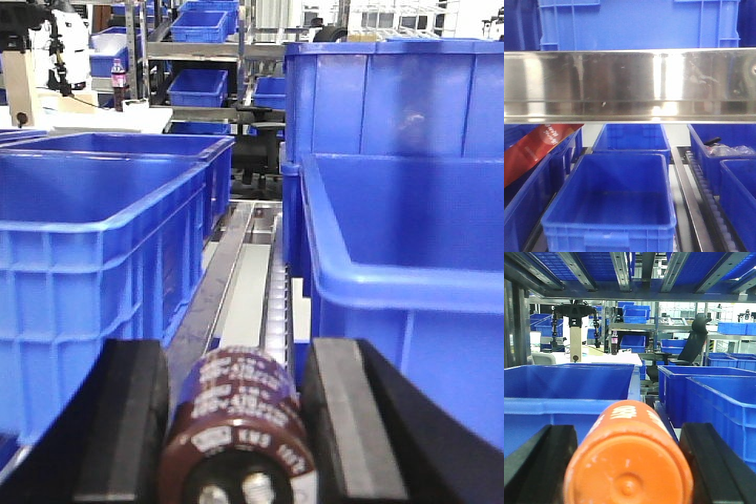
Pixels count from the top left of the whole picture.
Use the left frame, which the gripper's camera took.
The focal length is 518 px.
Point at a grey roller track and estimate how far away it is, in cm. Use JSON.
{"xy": [275, 299], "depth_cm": 69.1}
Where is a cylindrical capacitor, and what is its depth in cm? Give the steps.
Location: (237, 415)
Opposite edges: (172, 424), (304, 424)
Apparent span = 304 - 172 = 132 px
Physical span ~ 2.6 cm
Distance from the camera = focal length * physical span / apparent span = 518 * 2.6 / 132 = 10.2 cm
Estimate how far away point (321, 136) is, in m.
0.697
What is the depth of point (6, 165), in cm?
73.3
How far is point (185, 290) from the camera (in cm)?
61.5
